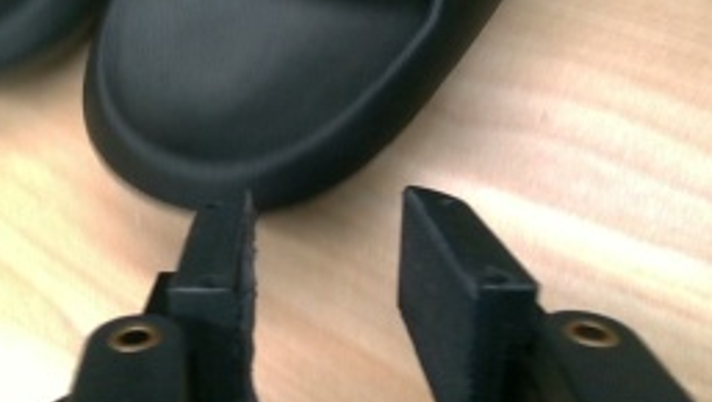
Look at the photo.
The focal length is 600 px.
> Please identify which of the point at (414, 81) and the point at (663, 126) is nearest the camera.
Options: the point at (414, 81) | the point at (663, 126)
the point at (414, 81)
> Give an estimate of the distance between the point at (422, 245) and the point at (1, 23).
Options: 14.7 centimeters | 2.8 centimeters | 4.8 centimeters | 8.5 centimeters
14.7 centimeters
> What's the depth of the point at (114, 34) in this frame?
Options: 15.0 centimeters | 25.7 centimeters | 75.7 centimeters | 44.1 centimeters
15.0 centimeters
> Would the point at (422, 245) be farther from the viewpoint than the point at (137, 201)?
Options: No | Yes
No
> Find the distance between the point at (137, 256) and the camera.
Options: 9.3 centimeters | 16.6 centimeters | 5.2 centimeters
16.6 centimeters
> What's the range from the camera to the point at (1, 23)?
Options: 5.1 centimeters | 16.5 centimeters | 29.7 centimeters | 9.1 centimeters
16.5 centimeters
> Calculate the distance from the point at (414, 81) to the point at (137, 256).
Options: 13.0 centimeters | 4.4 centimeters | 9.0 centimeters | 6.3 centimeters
9.0 centimeters
